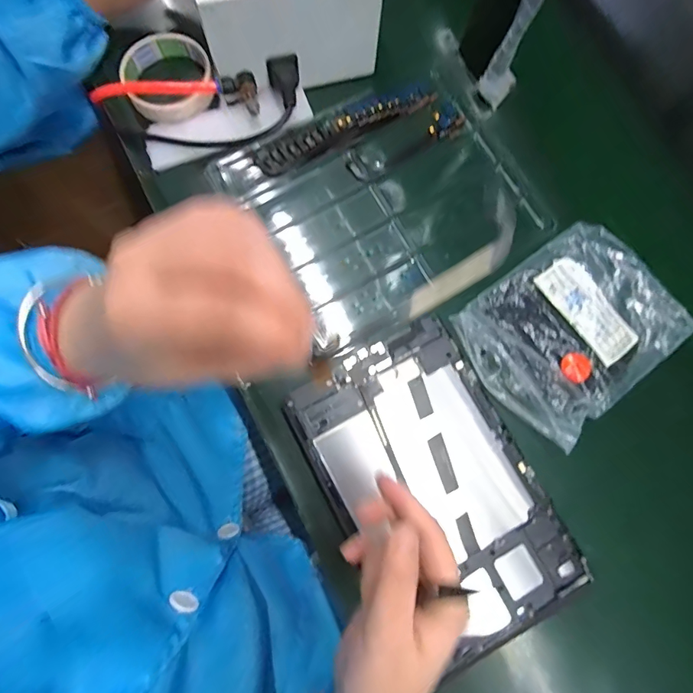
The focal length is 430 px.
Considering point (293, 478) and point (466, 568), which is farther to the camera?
point (293, 478)

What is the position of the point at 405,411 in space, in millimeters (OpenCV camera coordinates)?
(48, 53, 351)

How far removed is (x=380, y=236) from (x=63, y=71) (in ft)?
1.128

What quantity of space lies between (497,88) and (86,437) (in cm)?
53.1

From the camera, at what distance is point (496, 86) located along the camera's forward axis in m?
0.413

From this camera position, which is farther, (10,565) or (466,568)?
(466,568)

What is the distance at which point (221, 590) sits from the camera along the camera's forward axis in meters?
0.318

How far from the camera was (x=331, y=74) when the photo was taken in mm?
418

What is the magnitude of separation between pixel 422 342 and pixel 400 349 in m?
0.020

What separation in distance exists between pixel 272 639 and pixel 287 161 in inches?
16.21

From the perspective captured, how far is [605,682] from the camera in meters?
0.349

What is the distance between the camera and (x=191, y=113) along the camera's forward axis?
41.6cm

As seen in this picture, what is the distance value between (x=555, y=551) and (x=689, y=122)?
92.1 centimetres

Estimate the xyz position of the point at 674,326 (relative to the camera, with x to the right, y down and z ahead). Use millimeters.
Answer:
(284, -18, 373)

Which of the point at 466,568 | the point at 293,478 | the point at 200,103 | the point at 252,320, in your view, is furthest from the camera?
the point at 200,103

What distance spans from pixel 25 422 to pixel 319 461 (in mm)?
195

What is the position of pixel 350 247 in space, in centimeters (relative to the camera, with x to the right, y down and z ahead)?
(0.4, -9.3, 40.2)

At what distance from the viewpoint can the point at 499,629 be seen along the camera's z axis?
31.7 centimetres

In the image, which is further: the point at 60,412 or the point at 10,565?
the point at 60,412

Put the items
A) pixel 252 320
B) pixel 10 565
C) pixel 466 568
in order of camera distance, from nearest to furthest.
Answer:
pixel 252 320
pixel 10 565
pixel 466 568

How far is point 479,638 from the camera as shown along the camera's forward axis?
1.044 ft

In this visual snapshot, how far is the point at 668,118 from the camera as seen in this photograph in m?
0.843

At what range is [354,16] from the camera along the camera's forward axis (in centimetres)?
36.8
